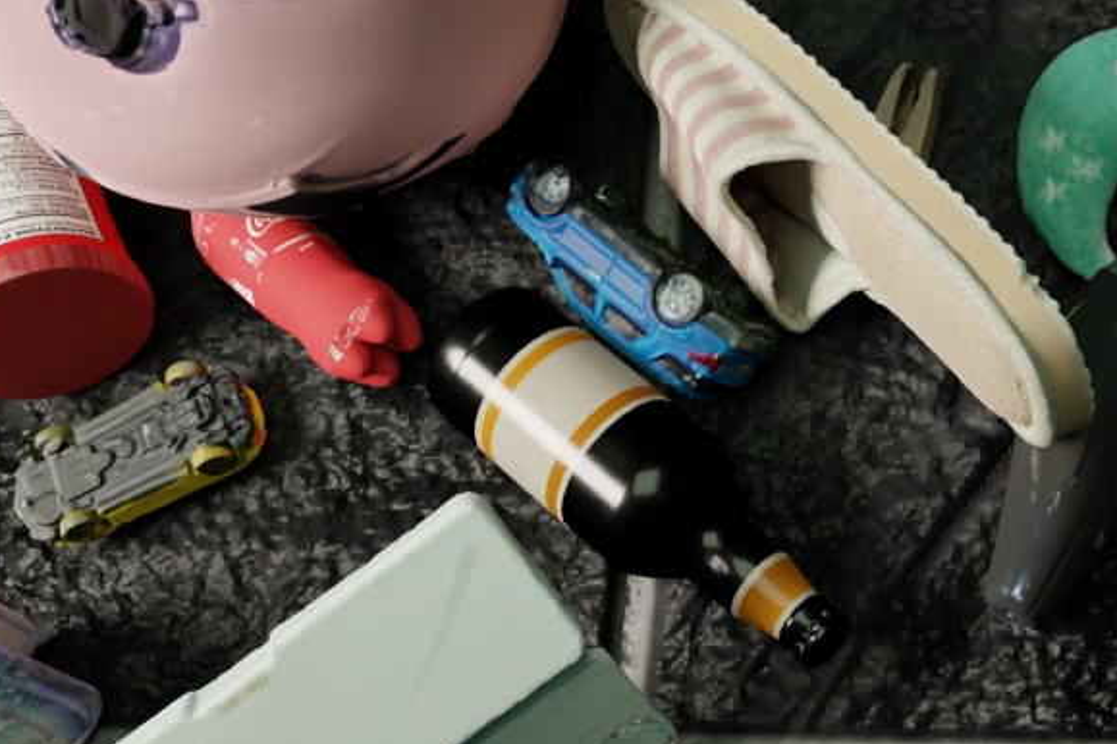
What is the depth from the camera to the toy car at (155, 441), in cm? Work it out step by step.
Opposite edges: (14, 514), (256, 393)
Actual size parallel to the image plane: about 10.9 cm
Size in pixels = sqrt((256 - 14)^2 + (514 - 393)^2) = 271 px
Focal length: about 1770 px
Depth = focal length * actual size / size in pixels = 1770 * 10.9 / 271 = 71.2 cm
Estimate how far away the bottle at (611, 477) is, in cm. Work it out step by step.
Opposite edges: (456, 319), (836, 654)
Actual size parallel to the image plane: about 18.2 cm
Size in pixels = sqrt((836 - 456)^2 + (654 - 319)^2) = 507 px
Depth = focal length * actual size / size in pixels = 1770 * 18.2 / 507 = 63.5 cm
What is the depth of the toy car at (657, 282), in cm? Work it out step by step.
Opposite edges: (508, 195), (749, 380)
Actual size parallel to the image plane: about 11.4 cm
Size in pixels = sqrt((749 - 508)^2 + (380 - 195)^2) = 304 px
Depth = focal length * actual size / size in pixels = 1770 * 11.4 / 304 = 66.4 cm
